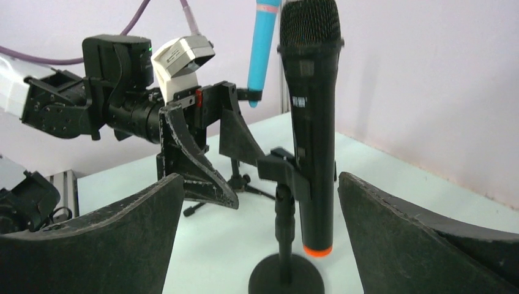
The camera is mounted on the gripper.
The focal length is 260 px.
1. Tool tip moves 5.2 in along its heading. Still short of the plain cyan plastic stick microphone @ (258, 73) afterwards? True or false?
True.
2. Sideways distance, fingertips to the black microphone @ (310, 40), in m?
Estimate: 0.034 m right.
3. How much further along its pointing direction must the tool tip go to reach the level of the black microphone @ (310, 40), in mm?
I'd say 90 mm.
